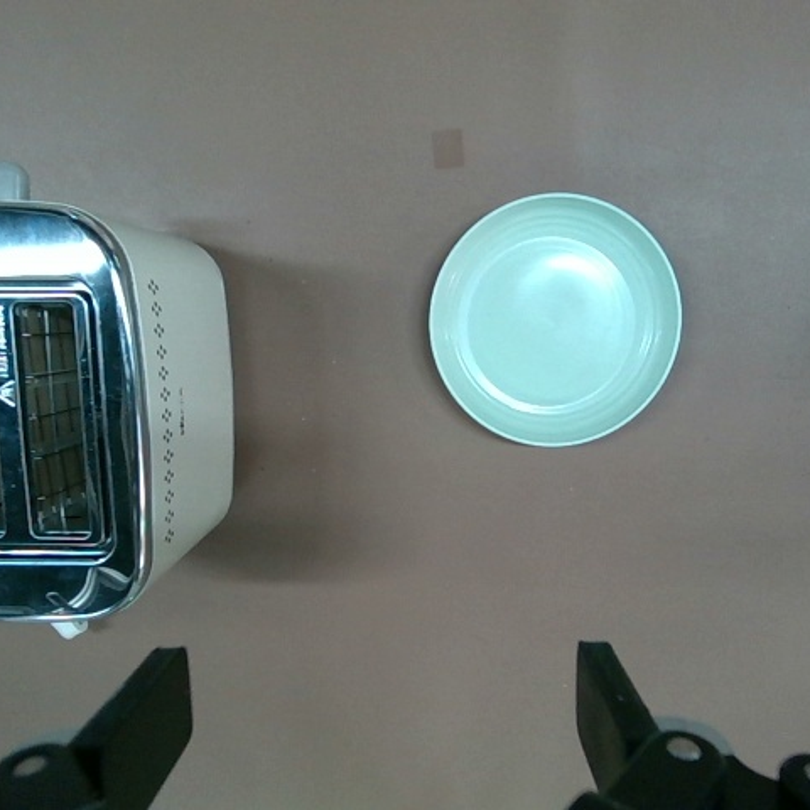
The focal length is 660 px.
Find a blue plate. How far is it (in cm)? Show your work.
Location: (556, 307)
Edge pixels: (555, 194), (555, 446)
Span in the image = 446 − 194 = 252 px
Actual span ≈ 19.9 cm
Distance from the camera = focal length × actual span ÷ span in the image = 660 × 19.9 ÷ 252 = 52.1 cm
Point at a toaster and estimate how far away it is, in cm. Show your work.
Location: (58, 370)
Edge pixels: (58, 205), (58, 628)
Span in the image = 628 − 205 = 423 px
Actual span ≈ 25.3 cm
Distance from the camera = focal length × actual span ÷ span in the image = 660 × 25.3 ÷ 423 = 39.5 cm
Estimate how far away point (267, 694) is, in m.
0.59
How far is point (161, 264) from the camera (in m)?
0.41
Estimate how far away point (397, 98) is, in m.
0.52
